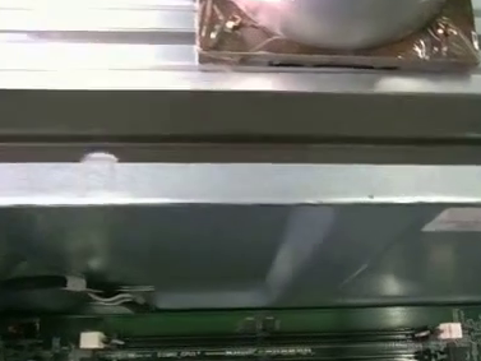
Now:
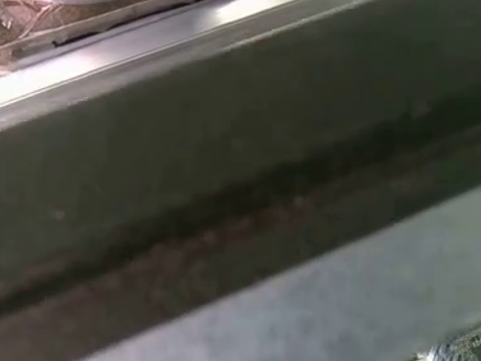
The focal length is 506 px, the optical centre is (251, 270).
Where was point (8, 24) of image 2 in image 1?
[245, 39]
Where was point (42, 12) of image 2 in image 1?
[272, 39]
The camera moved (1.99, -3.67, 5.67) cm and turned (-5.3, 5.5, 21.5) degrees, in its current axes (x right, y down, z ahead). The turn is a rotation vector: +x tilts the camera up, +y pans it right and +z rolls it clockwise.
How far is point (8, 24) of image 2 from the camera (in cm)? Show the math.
Match in image 1: (245, 39)
Lens distortion: small
Corrected for the turn = (245, 39) rotated by (5.3, -5.5, -21.5) degrees = (97, 6)
Parallax in x = 97 − 8 = 89 px
Pixels from centre = 97 − 251 = -154 px
Depth = (focal length × move right − pixels from centre × move ahead) / parallax = (506 × 1.99 − (-154) × 5.67) / 89 = (1006.94 − (-873.18)) / 89 = 1880.12 / 89 = 21.1 cm
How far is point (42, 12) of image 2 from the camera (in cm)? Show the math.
Match in image 1: (272, 39)
Lens distortion: small
Corrected for the turn = (272, 39) rotated by (5.3, -5.5, -21.5) degrees = (124, -3)
Parallax in x = 124 − 42 = 82 px
Pixels from centre = 124 − 251 = -127 px
Depth = (focal length × move right − pixels from centre × move ahead) / parallax = (506 × 1.99 − (-127) × 5.67) / 82 = (1006.94 − (-720.09)) / 82 = 1727.03 / 82 = 21.1 cm
